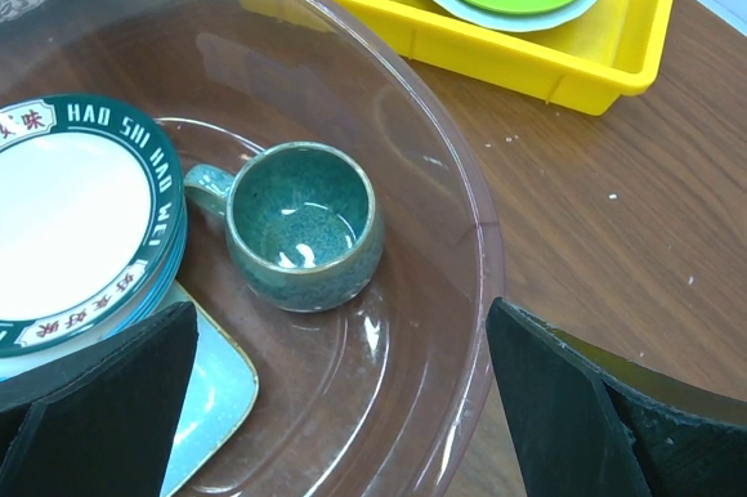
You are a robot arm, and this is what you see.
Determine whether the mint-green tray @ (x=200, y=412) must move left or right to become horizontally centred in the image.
right

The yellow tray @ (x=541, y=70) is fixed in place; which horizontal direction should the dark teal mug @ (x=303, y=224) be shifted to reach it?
right

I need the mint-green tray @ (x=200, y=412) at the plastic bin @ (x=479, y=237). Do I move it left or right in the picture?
right

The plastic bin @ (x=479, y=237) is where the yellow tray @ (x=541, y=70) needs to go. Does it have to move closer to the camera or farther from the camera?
closer

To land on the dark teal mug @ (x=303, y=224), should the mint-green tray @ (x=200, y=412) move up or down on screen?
up

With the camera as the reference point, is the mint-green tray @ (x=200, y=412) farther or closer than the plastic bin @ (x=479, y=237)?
farther

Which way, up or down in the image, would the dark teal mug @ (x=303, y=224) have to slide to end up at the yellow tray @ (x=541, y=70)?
up

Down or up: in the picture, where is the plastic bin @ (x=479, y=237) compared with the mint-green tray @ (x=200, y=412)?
up

